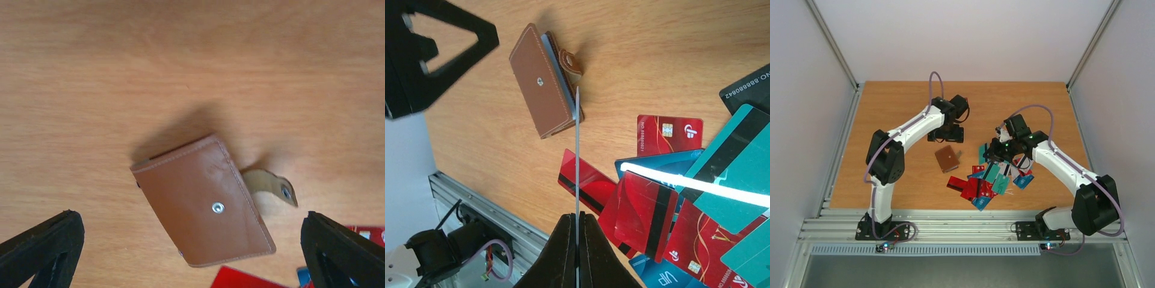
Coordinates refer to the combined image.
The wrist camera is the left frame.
The camera is separated from the card holder at <201, 201> by 0.174 m.
Measured from the camera, the spot at <185, 183> is 0.170 m away.
Looking through the camera, the spot at <223, 128> is about 0.178 m away.
The spot at <135, 181> is at a depth of 0.198 m.
From the lens, the spot at <191, 243> is about 0.192 m away.
The spot at <313, 126> sits 0.173 m from the camera.
From the lens, the spot at <270, 262> is about 0.213 m away.
